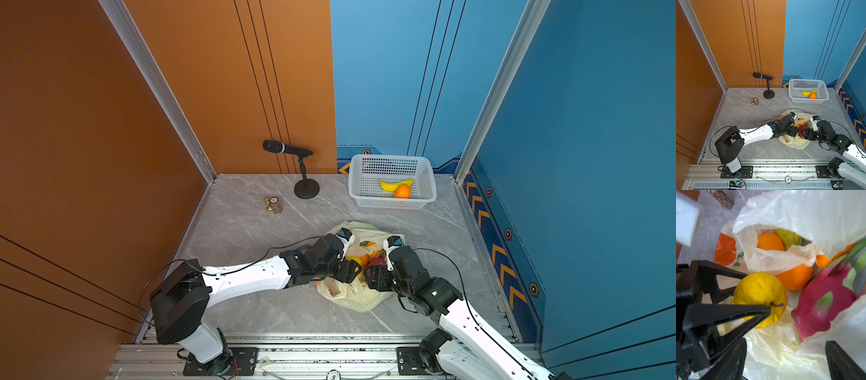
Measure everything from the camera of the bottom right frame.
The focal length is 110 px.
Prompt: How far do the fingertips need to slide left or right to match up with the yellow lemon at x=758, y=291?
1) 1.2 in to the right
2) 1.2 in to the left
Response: 2

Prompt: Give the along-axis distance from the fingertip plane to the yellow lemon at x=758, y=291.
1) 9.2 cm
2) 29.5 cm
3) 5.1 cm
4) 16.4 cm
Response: 3

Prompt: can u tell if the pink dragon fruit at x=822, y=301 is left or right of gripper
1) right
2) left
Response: 1

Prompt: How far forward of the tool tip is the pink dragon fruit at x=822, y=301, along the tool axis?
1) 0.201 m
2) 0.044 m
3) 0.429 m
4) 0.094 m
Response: 2

